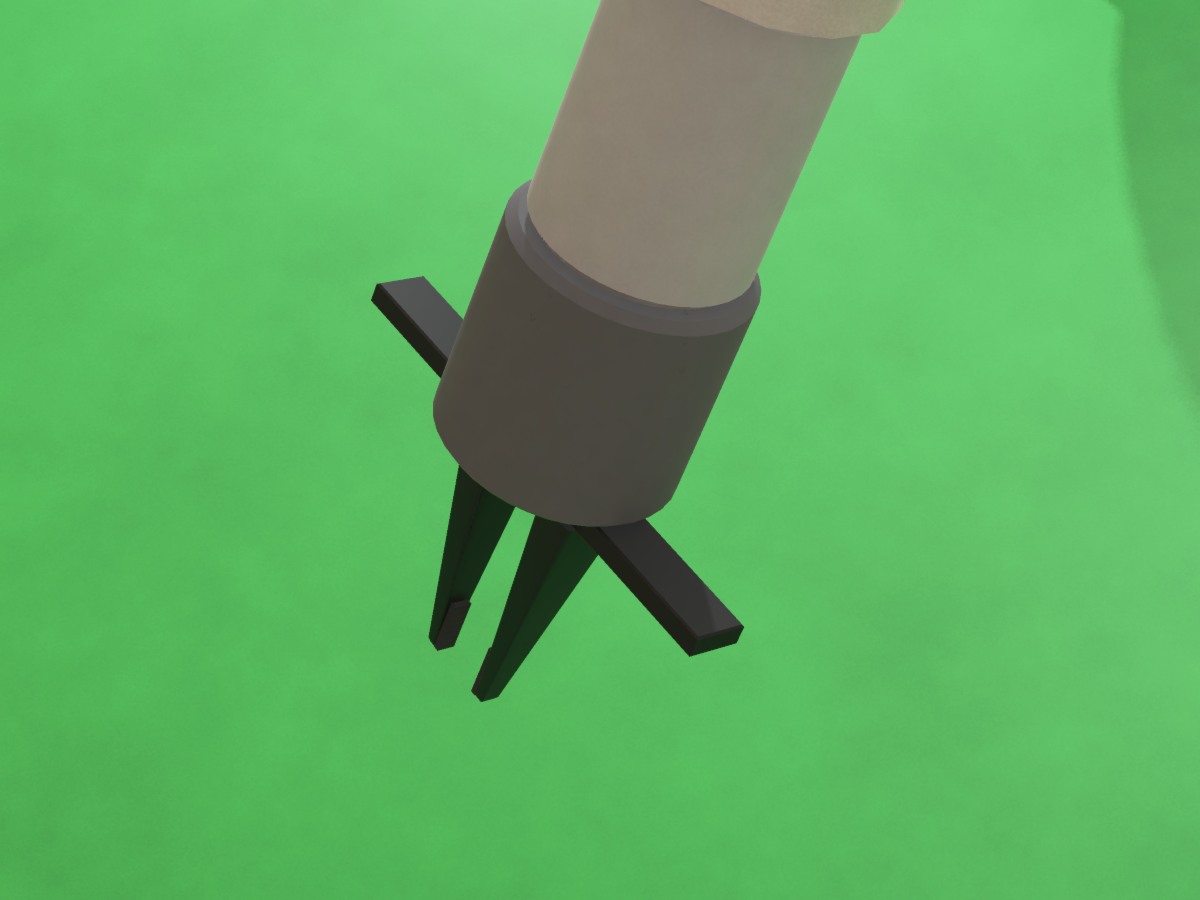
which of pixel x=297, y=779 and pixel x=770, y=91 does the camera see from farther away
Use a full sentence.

Of pixel x=297, y=779 and pixel x=770, y=91, the more distant from the viewpoint is pixel x=297, y=779.

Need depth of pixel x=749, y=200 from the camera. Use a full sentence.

Pixel x=749, y=200 has a depth from the camera of 24.7 inches.

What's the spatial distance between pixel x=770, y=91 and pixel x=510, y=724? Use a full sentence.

The straight-line distance between pixel x=770, y=91 and pixel x=510, y=724 is 12.8 inches.

